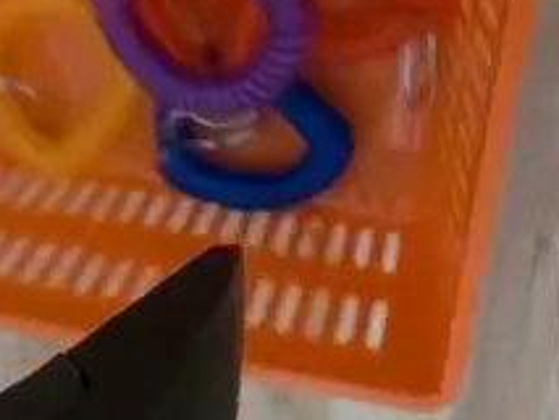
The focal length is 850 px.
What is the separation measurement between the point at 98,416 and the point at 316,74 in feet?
0.515

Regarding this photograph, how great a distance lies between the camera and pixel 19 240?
23.3cm

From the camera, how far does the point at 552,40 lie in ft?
0.641

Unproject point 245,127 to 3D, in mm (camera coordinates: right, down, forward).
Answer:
(-9, -22, 226)

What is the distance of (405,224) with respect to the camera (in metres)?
0.232

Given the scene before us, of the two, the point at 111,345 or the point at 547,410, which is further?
the point at 547,410

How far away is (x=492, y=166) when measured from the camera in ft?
0.508

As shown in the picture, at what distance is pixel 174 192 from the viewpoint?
243 millimetres

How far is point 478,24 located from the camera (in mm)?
175

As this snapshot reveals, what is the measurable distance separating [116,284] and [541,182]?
0.369 feet

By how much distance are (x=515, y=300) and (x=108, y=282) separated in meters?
0.111

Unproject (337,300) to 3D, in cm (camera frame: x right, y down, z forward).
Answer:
(1.5, 2.3, 22.3)

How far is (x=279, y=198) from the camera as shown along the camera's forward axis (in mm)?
227

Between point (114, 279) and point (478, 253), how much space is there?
100 mm

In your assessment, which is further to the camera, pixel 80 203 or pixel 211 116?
pixel 80 203

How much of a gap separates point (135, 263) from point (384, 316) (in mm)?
67

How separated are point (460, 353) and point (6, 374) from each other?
0.184 metres

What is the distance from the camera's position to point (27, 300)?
219mm

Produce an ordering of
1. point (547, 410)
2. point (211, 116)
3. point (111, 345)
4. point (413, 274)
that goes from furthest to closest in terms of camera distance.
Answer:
point (547, 410), point (413, 274), point (211, 116), point (111, 345)

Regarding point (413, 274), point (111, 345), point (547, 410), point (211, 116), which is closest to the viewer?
point (111, 345)

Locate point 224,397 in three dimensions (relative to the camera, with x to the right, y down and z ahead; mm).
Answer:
(-6, 20, 94)

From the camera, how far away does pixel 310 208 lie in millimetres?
236
